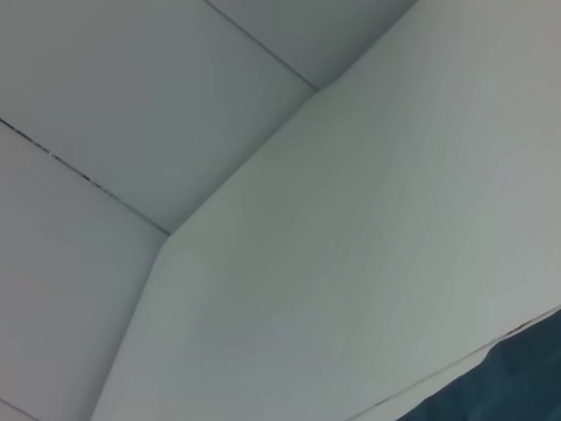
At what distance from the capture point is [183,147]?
1.26m

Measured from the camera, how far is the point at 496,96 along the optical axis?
670 millimetres

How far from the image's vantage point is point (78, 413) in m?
1.14

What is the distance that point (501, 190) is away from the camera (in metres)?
0.57

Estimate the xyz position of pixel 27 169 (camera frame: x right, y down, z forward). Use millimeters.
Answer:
(-393, -64, 1272)

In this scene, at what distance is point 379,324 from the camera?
600 mm

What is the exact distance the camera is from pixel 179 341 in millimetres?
984

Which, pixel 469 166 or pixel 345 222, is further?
pixel 345 222

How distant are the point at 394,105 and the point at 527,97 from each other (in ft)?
0.79

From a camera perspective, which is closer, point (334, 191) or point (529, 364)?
point (529, 364)

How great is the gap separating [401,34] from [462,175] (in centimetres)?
39.1

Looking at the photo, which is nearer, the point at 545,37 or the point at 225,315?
the point at 545,37

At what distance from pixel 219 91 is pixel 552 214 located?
0.73 metres

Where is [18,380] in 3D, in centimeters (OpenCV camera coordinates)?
(-35.5, 23.1, 110.3)

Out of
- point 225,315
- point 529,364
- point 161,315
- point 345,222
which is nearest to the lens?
point 529,364

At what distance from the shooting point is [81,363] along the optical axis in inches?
46.57

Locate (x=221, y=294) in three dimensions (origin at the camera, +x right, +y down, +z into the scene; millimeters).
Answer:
(-69, 99, 956)

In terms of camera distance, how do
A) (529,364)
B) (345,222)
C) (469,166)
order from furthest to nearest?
(345,222) → (469,166) → (529,364)

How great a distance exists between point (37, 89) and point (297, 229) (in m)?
0.55

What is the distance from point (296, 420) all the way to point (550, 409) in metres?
0.25

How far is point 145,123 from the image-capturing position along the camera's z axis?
123.6 cm

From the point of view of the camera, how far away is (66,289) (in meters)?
1.22

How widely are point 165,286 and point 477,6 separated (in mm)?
607
